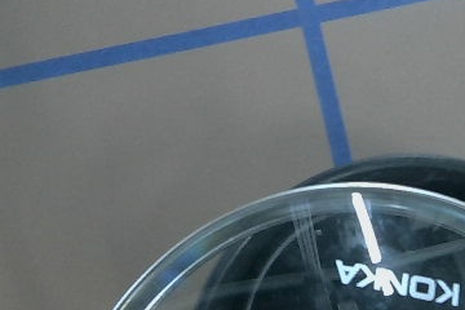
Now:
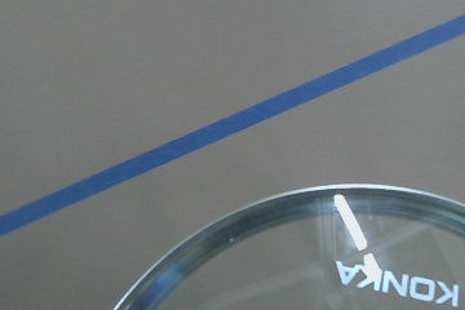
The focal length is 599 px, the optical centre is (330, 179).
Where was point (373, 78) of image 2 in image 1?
[16, 86]
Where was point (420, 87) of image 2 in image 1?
[61, 106]
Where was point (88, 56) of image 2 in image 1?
out of view
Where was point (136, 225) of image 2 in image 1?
out of view
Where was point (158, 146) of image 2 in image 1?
out of view
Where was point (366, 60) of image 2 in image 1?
[14, 66]
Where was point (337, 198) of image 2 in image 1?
moved
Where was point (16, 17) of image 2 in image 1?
out of view
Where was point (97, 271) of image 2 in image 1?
out of view
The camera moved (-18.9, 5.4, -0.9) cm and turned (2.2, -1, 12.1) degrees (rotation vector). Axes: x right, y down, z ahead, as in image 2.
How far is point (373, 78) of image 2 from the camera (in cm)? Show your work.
In image 1: (16, 86)
Lens distortion: small
Without the rotation = (16, 86) rotated by (-2.2, 1, -12.1) degrees = (20, 176)
Disparity in x = 20 − 373 = -353 px
Pixels from centre = 20 − 330 = -310 px
Depth = (focal length × move right − pixels from centre × move ahead) ÷ disparity = (599 × (-18.9) − (-310) × (-0.9)) ÷ (-353) = (-11321.1 − 279) ÷ (-353) = -11600.1 ÷ (-353) = 32.9 cm
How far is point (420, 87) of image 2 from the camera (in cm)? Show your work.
In image 1: (61, 106)
Lens distortion: small
Without the rotation = (61, 106) rotated by (-2.2, 1, -12.1) degrees = (67, 186)
Disparity in x = 67 − 420 = -353 px
Pixels from centre = 67 − 330 = -263 px
Depth = (focal length × move right − pixels from centre × move ahead) ÷ disparity = (599 × (-18.9) − (-263) × (-0.9)) ÷ (-353) = (-11321.1 − 236.7) ÷ (-353) = -11557.8 ÷ (-353) = 32.7 cm
